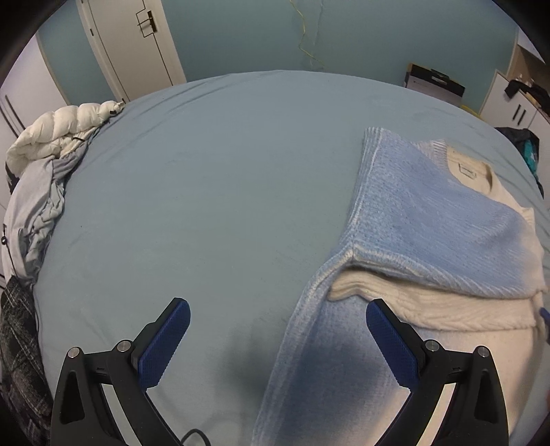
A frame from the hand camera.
| the bed at column 223, row 178 camera distance | 0.309 m. |
| foreground pick, the point at column 290, row 92 vs the point at column 357, row 190 | The point at column 357, row 190. |
| the point at column 223, row 387 distance from lens | 0.184 m. |
| the point at column 316, row 212-the point at column 309, row 119 closer to camera | The point at column 316, row 212. |
| distance camera to the point at column 321, row 243 | 0.251 m. |
| the point at column 224, row 66 camera range | 1.176 m. |
